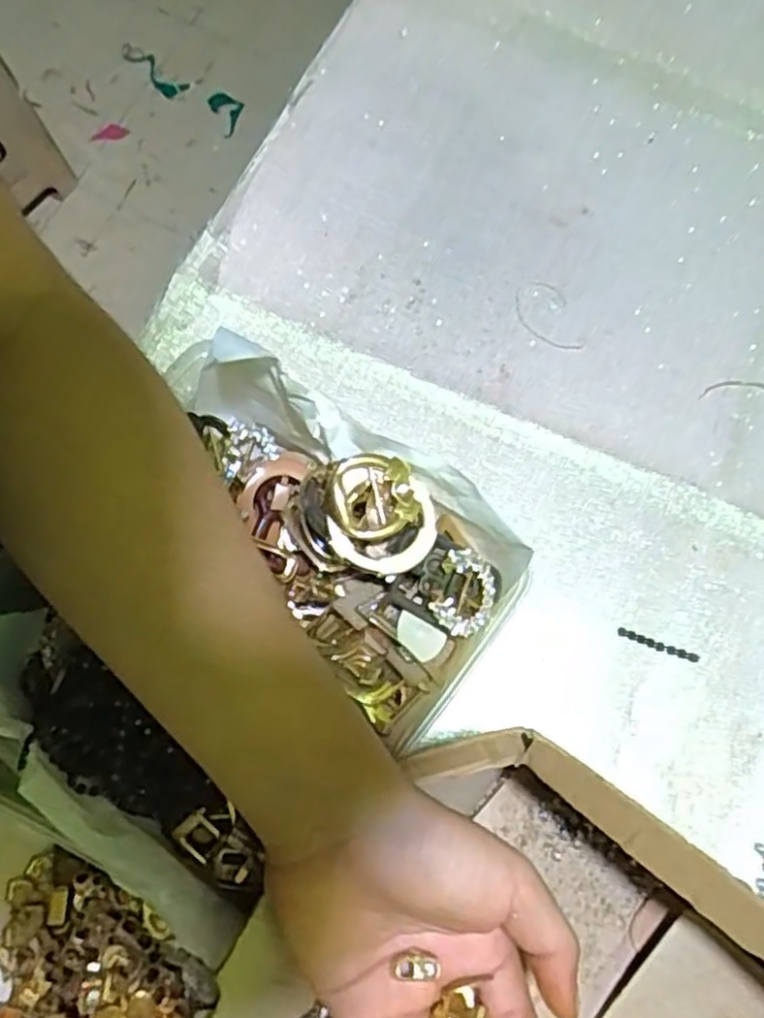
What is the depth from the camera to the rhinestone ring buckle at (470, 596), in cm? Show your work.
Edges: (462, 549), (462, 638)
Actual size parallel to the image plane ≈ 3.9 cm
Apparent size = 638 - 549 = 89 px
Focal length ≈ 750 px
Distance from the camera = focal length × actual size / apparent size = 750 × 3.9 / 89 = 32.9 cm
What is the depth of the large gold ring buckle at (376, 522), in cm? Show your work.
Edges: (381, 455), (381, 576)
Actual size parallel to the image plane ≈ 5.3 cm
Apparent size = 576 - 455 = 121 px
Distance from the camera = focal length × actual size / apparent size = 750 × 5.3 / 121 = 32.9 cm
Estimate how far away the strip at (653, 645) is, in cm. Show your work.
Edges: (616, 631), (699, 661)
Actual size parallel to the image plane ≈ 4.5 cm
Apparent size = √((699 - 616)² + (661 - 631)²) = 88 px
Distance from the camera = focal length × actual size / apparent size = 750 × 4.5 / 88 = 38.4 cm
